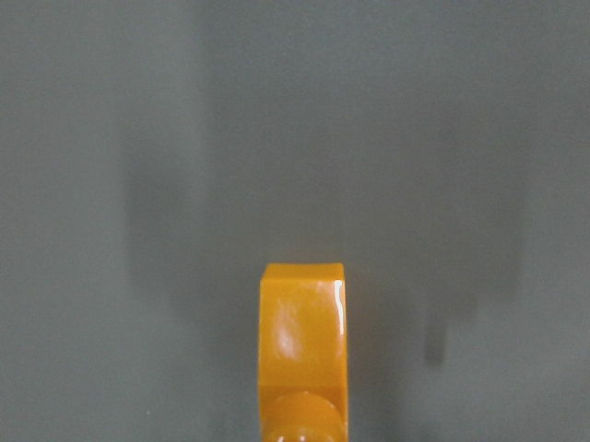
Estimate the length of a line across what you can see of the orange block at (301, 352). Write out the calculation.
Actual size: about 3.1 cm
Edges: (258, 352), (347, 352)
Size in pixels = 347 - 258 = 89 px
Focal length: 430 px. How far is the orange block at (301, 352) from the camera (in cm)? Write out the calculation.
Distance = focal length * actual size / size in pixels = 430 * 3.1 / 89 = 15.0 cm
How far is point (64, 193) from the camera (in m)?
0.174
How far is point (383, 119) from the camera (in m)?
0.160
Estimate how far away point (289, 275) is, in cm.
16.0
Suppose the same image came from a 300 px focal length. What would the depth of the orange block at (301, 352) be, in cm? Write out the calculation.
Distance = focal length * actual size / size in pixels = 300 * 3.1 / 89 = 10.4 cm
